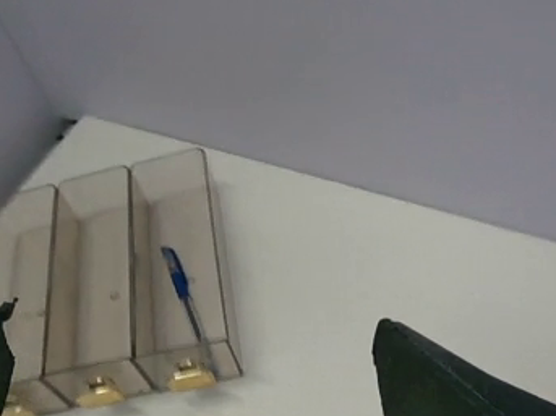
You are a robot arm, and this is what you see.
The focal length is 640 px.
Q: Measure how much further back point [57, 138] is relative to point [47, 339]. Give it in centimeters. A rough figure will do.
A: Roughly 31 cm.
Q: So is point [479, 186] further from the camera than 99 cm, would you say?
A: No.
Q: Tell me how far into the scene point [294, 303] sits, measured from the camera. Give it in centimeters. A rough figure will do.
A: Roughly 57 cm.
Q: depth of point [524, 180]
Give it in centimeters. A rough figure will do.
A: Roughly 53 cm.
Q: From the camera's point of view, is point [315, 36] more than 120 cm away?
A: No.
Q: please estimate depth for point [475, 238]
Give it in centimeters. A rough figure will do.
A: Roughly 58 cm.
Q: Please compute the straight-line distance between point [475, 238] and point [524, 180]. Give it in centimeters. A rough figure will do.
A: Roughly 7 cm.
